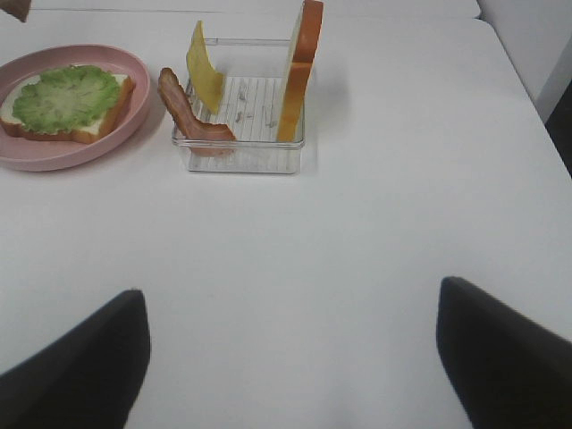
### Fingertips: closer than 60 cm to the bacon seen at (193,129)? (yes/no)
Yes.

